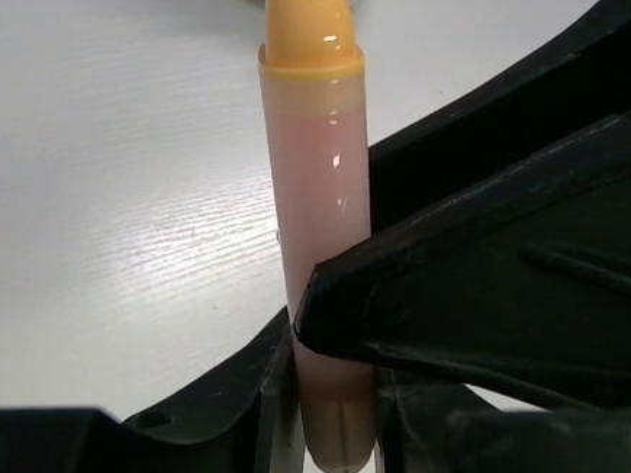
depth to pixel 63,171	34.7 cm
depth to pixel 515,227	7.6 cm
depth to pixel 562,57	9.7 cm
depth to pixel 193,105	39.3 cm
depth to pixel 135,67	38.7 cm
